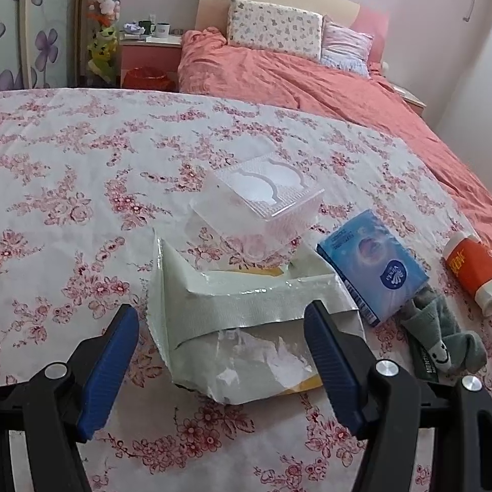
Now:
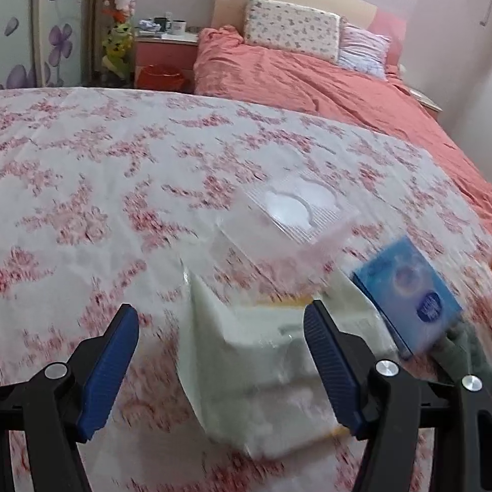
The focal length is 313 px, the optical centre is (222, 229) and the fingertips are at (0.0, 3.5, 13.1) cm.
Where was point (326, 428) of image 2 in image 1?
[291, 384]
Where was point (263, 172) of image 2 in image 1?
[235, 159]
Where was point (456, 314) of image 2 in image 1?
[423, 283]
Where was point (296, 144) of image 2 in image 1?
[269, 134]
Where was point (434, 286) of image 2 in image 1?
[398, 255]
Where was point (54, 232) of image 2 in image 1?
[42, 215]
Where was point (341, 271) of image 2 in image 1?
[307, 245]
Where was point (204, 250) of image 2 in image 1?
[178, 228]
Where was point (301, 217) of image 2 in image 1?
[267, 195]
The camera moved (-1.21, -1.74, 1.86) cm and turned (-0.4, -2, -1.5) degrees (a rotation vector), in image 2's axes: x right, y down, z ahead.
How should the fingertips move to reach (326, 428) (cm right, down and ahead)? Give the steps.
Match in image 1: (291, 384)
Lens distortion: too large to triangulate
Estimated depth ~ 11.6 cm
Right of the camera ~ 4.7 cm
Down from the camera ~ 9.0 cm
Offset = (right, down, depth) - fingertips = (4.7, 9.0, 11.6) - (0.0, 3.5, 13.1) = (4.7, 5.5, -1.5) cm
Between the fingers? no
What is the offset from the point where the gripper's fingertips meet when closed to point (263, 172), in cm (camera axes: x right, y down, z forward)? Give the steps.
Match in image 1: (235, 159)
Lens distortion: small
Corrected for the turn = (235, 159) rotated by (0.4, 2, 1.5) degrees = (248, 157)
Shift in x = 248 - 263 = -15 px
Pixels from centre = 248 - 222 = 26 px
Depth = (focal length * move right - pixels from centre * move ahead) / shift = (313 * (-1.21) - 26 * 1.86) / (-15) = (-378.73 - 48.36) / (-15) = -427.09 / (-15) = 28.5 cm
Right of the camera = (x - centre x) * depth / focal length = (263 - 222) * 28.5 / 313 = 3.7 cm
Down from the camera = (y - centre y) * depth / focal length = (172 - 229) * 28.5 / 313 = -5.2 cm
Offset = (right, down, depth) - fingertips = (3.7, -5.2, 28.5) - (0.0, 3.5, 13.1) = (3.7, -8.7, 15.4) cm
Between the fingers? no
